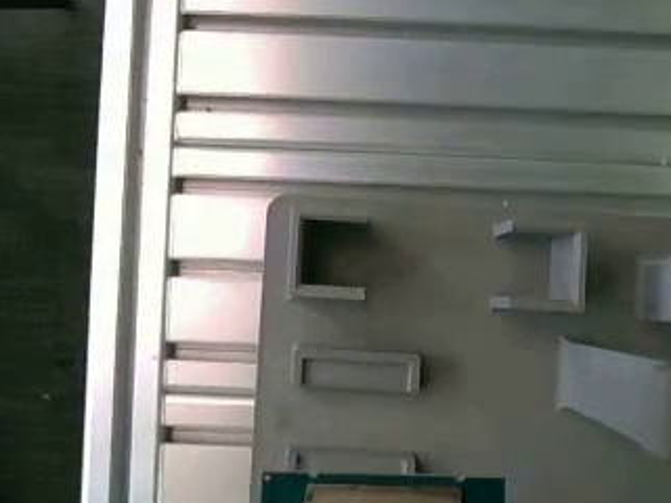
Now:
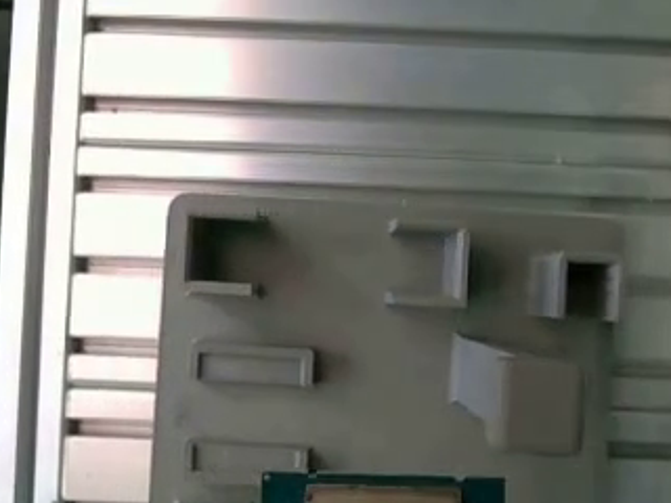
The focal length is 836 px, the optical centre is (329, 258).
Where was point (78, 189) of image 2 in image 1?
[173, 190]
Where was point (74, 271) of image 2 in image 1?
[169, 274]
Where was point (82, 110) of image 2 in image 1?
[177, 109]
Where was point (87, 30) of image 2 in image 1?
[180, 27]
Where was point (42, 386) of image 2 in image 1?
[137, 392]
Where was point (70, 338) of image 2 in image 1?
[164, 343]
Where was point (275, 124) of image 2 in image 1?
[375, 124]
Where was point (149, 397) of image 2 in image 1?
[248, 403]
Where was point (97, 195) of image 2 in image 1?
[192, 197]
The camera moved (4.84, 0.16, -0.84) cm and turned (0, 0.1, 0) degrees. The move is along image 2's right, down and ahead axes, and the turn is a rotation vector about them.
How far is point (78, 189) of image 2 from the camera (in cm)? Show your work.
Same point in image 1: (173, 190)
Lens distortion: small
Without the rotation = (173, 190) rotated by (0, -0.1, 0) degrees = (171, 190)
Shift in x = 171 - 78 = 93 px
Pixels from centre = 171 - 329 = -158 px
Depth = (focal length × move right - pixels from centre × move ahead) / shift = (836 × 4.84 - (-158) × (-0.84)) / 93 = (4046.24 - 132.72) / 93 = 3913.52 / 93 = 42.1 cm
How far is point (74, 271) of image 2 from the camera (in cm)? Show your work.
Same point in image 1: (169, 274)
Lens distortion: small
Without the rotation = (169, 274) rotated by (0, -0.1, 0) degrees = (167, 274)
Shift in x = 167 - 74 = 93 px
Pixels from centre = 167 - 329 = -162 px
Depth = (focal length × move right - pixels from centre × move ahead) / shift = (836 × 4.84 - (-162) × (-0.84)) / 93 = (4046.24 - 136.08) / 93 = 3910.16 / 93 = 42.0 cm
